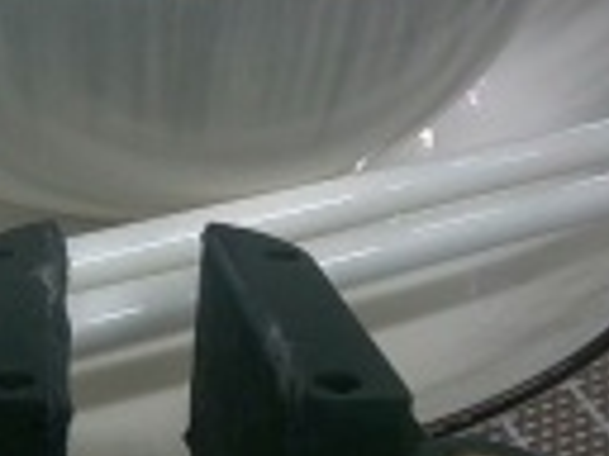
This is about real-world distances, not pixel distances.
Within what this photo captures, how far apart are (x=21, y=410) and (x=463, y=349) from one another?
6.8cm

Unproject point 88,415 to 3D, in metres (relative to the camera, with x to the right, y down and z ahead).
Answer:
(-0.027, 0.024, 0.129)

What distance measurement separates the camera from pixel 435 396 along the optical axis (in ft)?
0.39

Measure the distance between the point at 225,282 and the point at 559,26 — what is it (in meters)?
0.12

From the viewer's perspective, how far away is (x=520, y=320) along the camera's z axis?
0.13 meters

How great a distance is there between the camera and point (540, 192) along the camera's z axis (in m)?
0.12

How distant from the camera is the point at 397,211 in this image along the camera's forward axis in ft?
0.39

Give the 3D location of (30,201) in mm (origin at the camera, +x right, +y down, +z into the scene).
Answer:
(-32, -3, 118)

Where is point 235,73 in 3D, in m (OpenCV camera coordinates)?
(-0.007, -0.015, 0.104)

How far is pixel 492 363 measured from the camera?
116 millimetres

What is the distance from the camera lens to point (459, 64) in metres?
0.12

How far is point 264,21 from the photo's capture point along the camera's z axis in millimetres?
100

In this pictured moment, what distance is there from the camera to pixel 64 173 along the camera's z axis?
10.8 cm

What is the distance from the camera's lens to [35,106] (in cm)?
10.4
